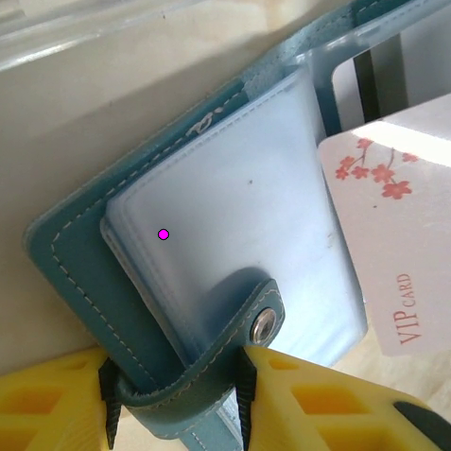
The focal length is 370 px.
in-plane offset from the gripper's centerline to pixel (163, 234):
left by 0.3cm; up by 3.8cm
